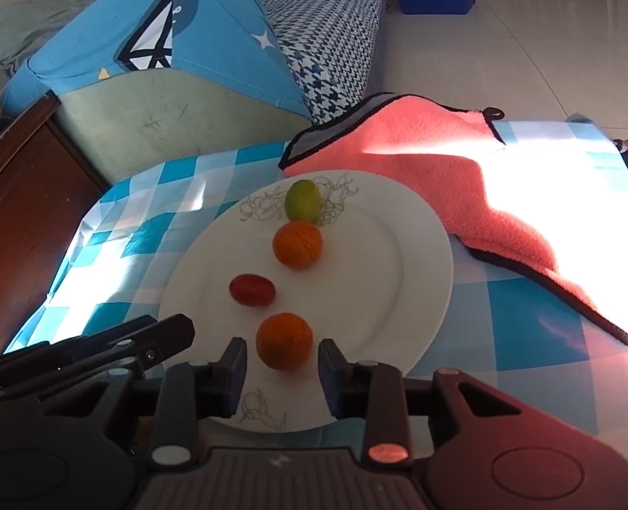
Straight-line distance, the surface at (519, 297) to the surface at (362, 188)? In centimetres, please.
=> Close to 13.9 cm.
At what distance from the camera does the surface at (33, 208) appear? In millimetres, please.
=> About 362 mm.
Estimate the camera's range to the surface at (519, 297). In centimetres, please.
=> Estimated at 19.2 cm.
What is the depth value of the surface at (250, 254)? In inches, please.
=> The camera is 10.9 in from the surface at (250, 254).
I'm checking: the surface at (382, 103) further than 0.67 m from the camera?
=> No.
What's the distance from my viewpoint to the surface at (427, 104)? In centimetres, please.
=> About 27.4 cm from the camera.
